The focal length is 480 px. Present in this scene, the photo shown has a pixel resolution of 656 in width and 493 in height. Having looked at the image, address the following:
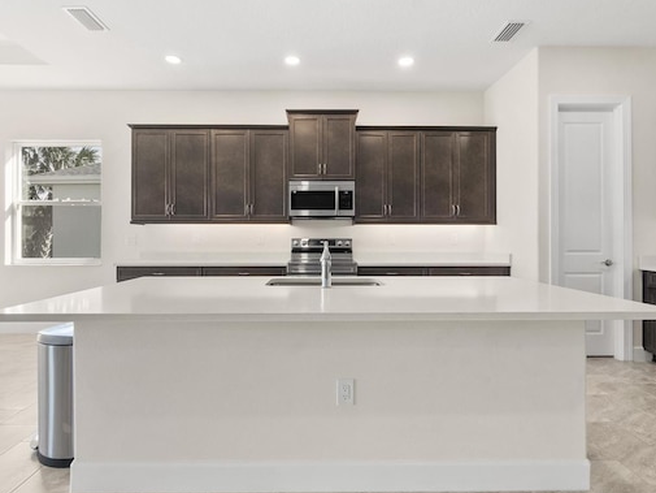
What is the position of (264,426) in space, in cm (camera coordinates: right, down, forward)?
(-28, 79, 213)

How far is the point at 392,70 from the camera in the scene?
16.0 ft

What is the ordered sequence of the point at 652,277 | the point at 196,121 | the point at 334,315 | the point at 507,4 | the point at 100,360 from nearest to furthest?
the point at 334,315 → the point at 100,360 → the point at 507,4 → the point at 652,277 → the point at 196,121

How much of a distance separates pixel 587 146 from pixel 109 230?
16.9 ft

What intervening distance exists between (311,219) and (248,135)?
1135mm

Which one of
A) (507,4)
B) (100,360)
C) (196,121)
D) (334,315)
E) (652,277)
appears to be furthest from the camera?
(196,121)

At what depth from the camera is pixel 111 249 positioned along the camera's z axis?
18.5 feet

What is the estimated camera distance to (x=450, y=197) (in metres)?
5.31

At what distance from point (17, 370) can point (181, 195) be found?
222cm

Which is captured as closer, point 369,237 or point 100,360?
point 100,360

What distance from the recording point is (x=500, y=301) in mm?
2088

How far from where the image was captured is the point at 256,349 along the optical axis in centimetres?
212

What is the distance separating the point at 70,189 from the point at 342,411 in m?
5.02

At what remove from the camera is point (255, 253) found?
5.57 m

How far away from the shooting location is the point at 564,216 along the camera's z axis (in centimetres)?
440

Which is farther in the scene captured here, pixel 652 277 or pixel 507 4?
pixel 652 277

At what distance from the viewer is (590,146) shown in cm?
440

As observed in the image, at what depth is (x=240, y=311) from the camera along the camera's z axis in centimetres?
180

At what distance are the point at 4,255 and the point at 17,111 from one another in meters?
1.70

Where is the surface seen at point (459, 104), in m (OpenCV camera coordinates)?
(1.55, -1.67, 5.63)

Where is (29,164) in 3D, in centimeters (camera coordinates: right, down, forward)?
(-359, -98, 580)

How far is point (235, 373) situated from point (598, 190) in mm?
3856

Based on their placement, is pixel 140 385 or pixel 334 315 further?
pixel 140 385
